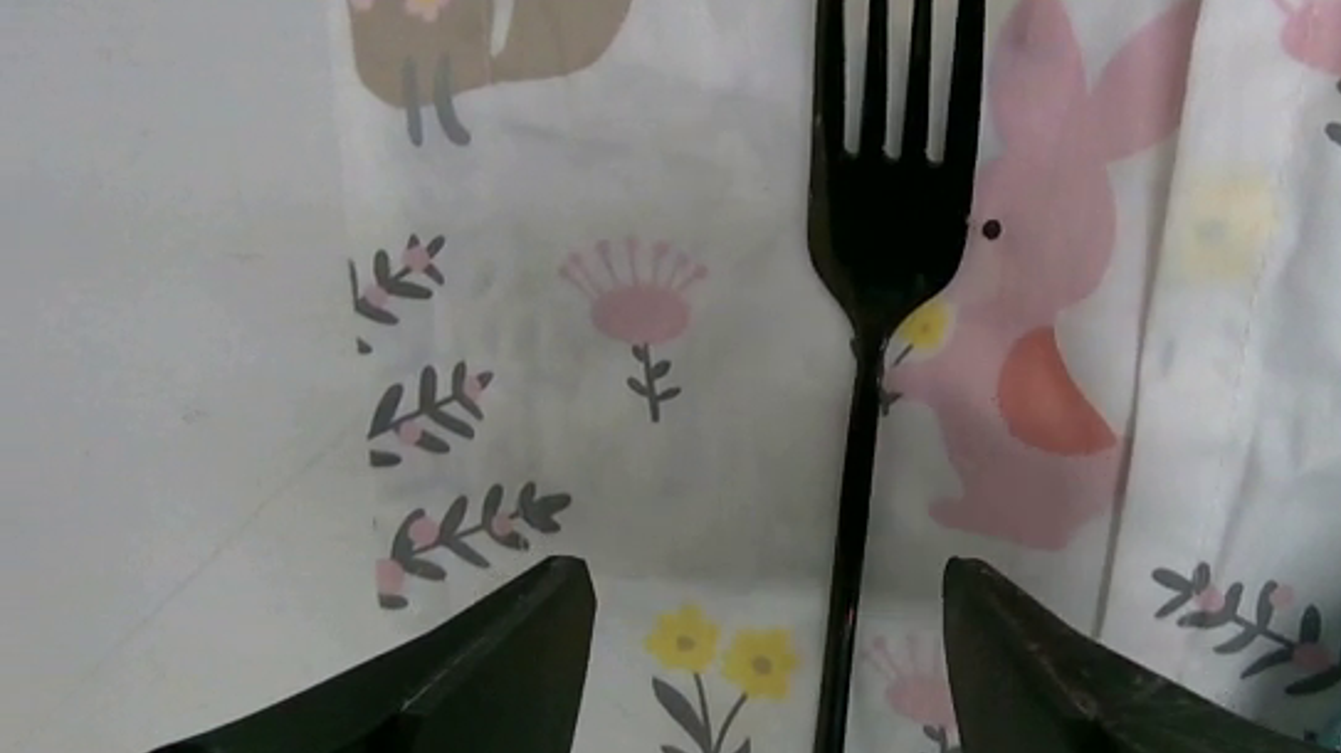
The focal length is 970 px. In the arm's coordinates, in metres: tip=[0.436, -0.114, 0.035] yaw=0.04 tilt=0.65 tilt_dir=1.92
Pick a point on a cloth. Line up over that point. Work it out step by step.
Cloth: at (1238, 383)
Going straight down, the gripper lands at: (779, 547)
Gap right in the image ≈ 0.067 m
Gap up in the image ≈ 0.031 m
Image right, in the arm's axes = (cos(yaw), sin(yaw)) = (cos(0.04), sin(0.04)) = (0.999, 0.040)
Image up, in the arm's axes = (-sin(yaw), cos(yaw)) = (-0.040, 0.999)
Move = gap right * image right + gap up * image up = 0.067 * (0.999, 0.040) + 0.031 * (-0.040, 0.999) = (0.066, 0.034) m
New position = tip + move = (0.436, -0.114) + (0.066, 0.034) = (0.502, -0.080) m
Length of the move = sqrt(0.066^2 + 0.034^2) = 0.074 m
Lined up before the move (within 0.02 m)? 0.074 >= 0.02, so no
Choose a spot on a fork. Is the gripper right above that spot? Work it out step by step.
Fork: at (885, 216)
Going straight down, the gripper lands at: (779, 547)
Gap right in the image ≈ 0.017 m
Gap up in the image ≈ 0.053 m
Image right, in the arm's axes = (cos(yaw), sin(yaw)) = (cos(0.04), sin(0.04)) = (0.999, 0.040)
Image up, in the arm's axes = (-sin(yaw), cos(yaw)) = (-0.040, 0.999)
Move = gap right * image right + gap up * image up = 0.017 * (0.999, 0.040) + 0.053 * (-0.040, 0.999) = (0.015, 0.054) m
New position = tip + move = (0.436, -0.114) + (0.015, 0.054) = (0.451, -0.060) m
Length of the move = sqrt(0.015^2 + 0.054^2) = 0.056 m
Lined up (within 0.02 m)? 0.056 >= 0.02, so no
